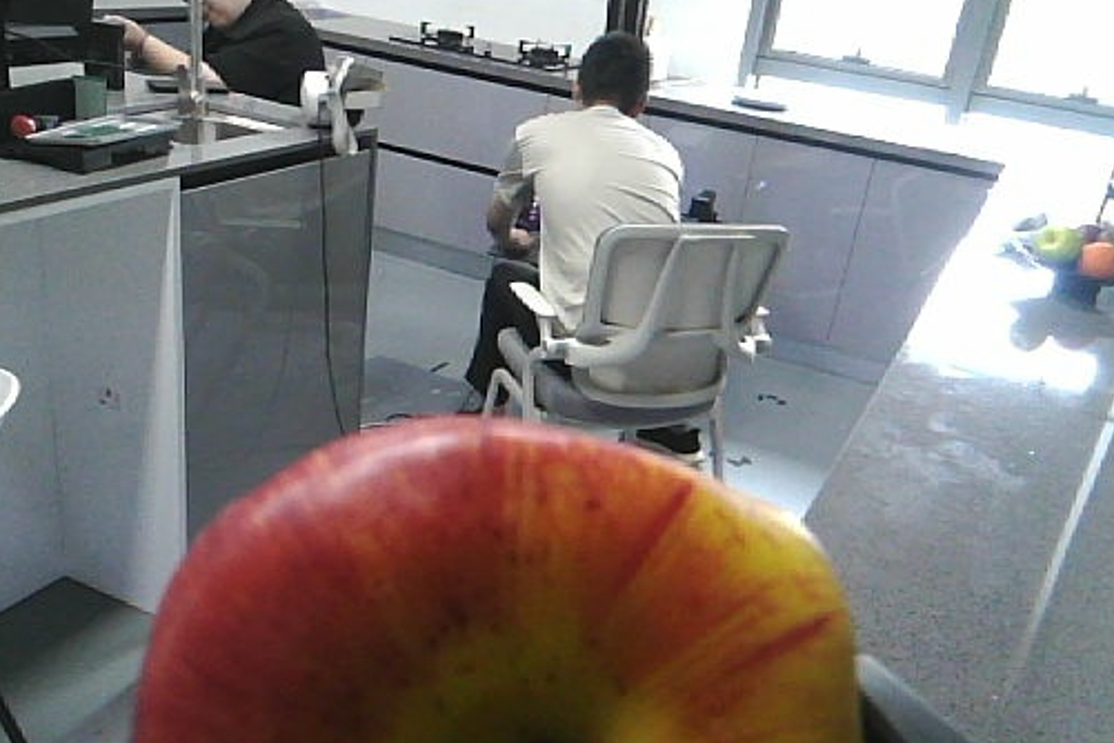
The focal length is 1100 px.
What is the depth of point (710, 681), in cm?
9.3
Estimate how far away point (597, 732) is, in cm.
9.4
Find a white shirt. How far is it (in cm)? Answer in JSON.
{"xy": [601, 172], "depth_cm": 247.9}
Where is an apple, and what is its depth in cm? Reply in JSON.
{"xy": [496, 726], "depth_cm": 9.3}
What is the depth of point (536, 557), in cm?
9.4
